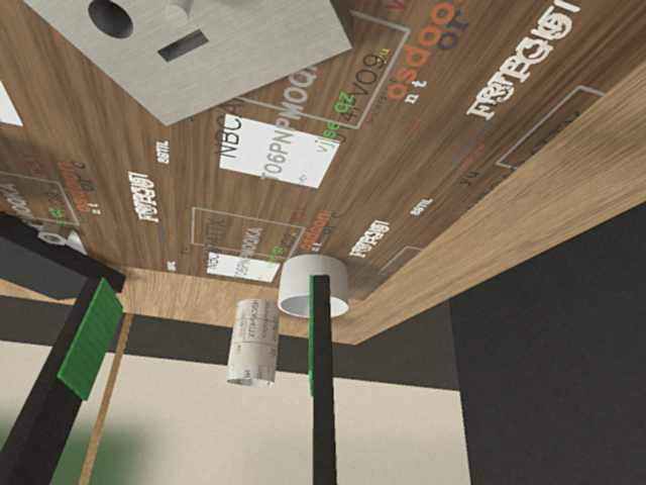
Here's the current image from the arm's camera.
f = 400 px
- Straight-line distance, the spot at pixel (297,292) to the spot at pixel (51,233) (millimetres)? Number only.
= 207
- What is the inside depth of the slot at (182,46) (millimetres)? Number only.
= 10
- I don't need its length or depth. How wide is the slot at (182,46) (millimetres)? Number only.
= 6
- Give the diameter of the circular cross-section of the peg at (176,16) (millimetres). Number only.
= 7
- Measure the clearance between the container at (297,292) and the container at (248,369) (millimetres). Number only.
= 78
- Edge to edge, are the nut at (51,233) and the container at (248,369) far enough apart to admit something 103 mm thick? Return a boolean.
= true
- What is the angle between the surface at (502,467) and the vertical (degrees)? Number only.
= 0
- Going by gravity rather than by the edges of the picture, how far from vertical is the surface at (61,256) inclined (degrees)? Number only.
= 0
